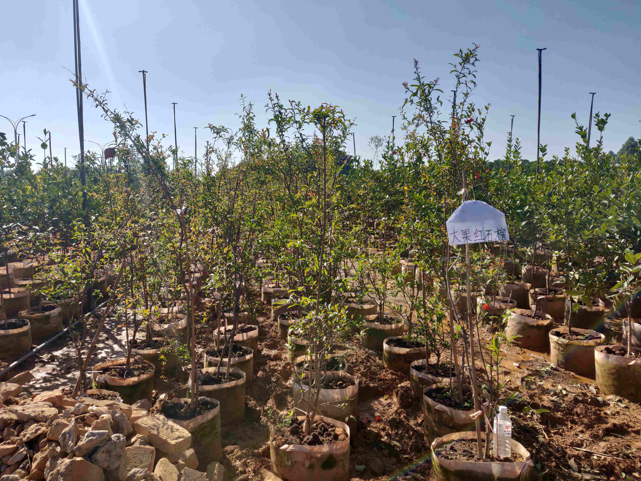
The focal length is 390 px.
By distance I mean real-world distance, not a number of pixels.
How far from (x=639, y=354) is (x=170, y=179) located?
734cm

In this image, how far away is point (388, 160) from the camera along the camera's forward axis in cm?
1220

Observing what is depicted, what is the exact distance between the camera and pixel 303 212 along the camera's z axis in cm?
450

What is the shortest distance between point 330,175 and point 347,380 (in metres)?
2.77

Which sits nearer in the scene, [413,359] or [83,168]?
[413,359]

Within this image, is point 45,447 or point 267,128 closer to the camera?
point 45,447

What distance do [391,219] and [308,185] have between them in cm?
128

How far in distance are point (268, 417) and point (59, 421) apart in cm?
226

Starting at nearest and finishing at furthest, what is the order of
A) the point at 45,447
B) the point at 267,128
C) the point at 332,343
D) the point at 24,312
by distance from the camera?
the point at 45,447
the point at 332,343
the point at 267,128
the point at 24,312

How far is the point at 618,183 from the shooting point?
4.95m

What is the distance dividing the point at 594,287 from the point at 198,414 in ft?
13.8

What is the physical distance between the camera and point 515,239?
8.10 meters

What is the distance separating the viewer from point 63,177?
962cm

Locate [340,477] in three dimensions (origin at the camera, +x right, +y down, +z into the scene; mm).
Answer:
(159, 1929, 3203)

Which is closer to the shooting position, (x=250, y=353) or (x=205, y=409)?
(x=205, y=409)

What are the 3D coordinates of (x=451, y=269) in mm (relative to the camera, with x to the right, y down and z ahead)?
(1313, 288, 3941)

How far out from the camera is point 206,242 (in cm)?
454

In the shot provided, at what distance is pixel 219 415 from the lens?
383 centimetres

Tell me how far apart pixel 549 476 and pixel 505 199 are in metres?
5.95

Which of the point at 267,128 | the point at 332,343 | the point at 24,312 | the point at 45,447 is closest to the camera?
the point at 45,447

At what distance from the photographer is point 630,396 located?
455 cm

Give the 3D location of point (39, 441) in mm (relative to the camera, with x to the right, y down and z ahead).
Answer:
(-2006, 1434, 2805)

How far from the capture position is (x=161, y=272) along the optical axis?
4961 millimetres
